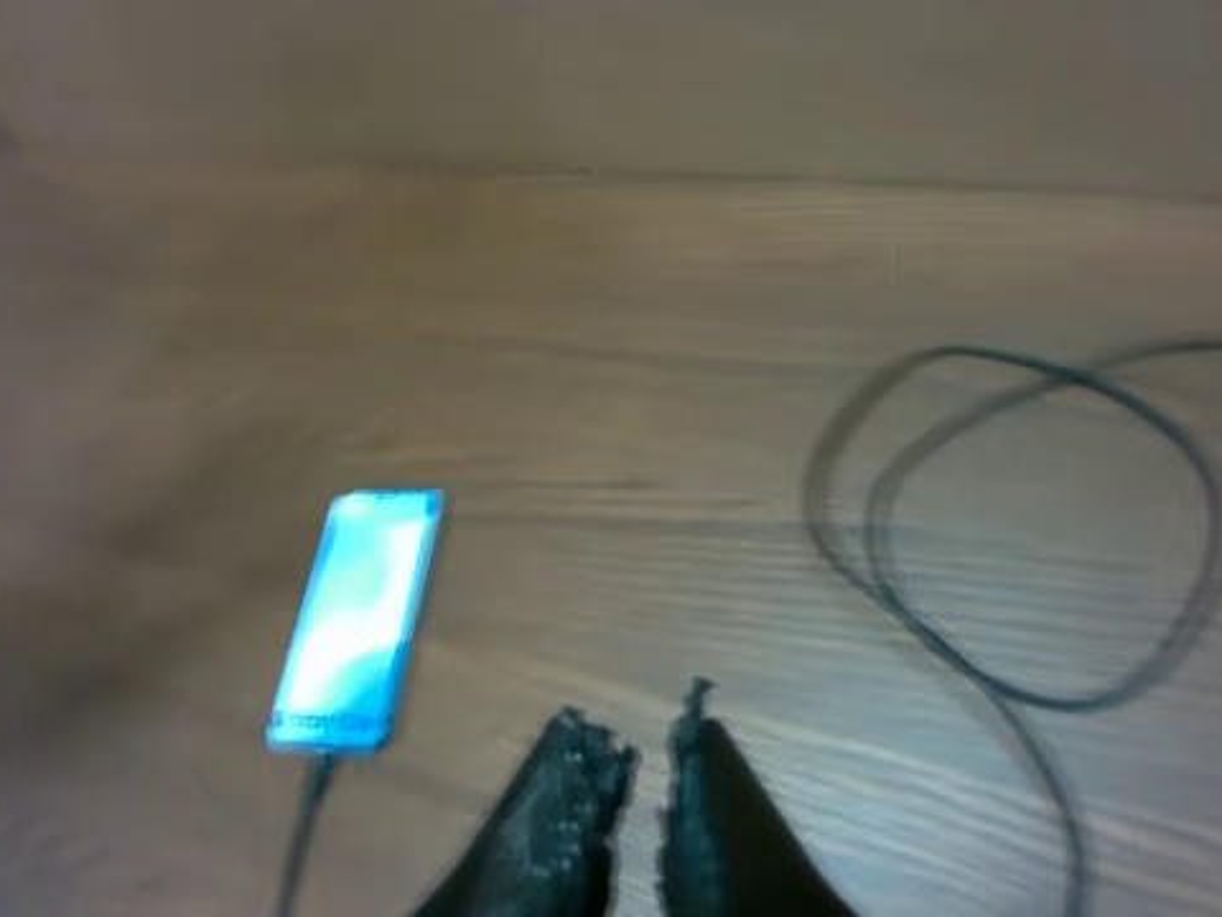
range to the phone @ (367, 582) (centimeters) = 50.6
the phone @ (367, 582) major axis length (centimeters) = 15.9
